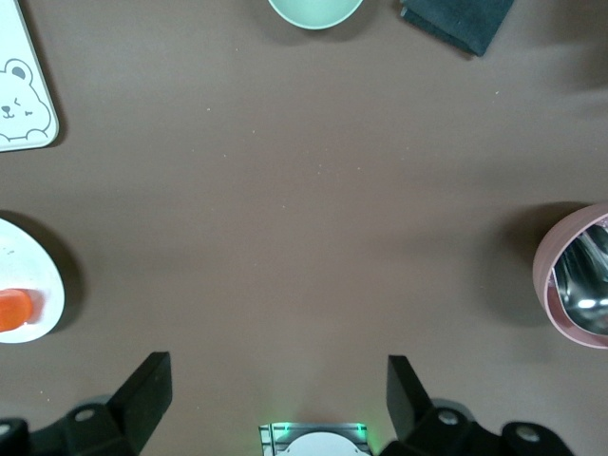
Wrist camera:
### Along the direction of approach, how far does the pink bowl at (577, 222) lie ahead of the tips? Tell me briefly.
28.0 cm.

### Looking at the image, how far left or right of the fingertips is the pink bowl? Tell me briefly.
Just about 34.1 cm to the right.

### Looking at the wrist feed, should the fingers be moved up or down to point at the pink bowl? Tell me briefly.
Looks like up.

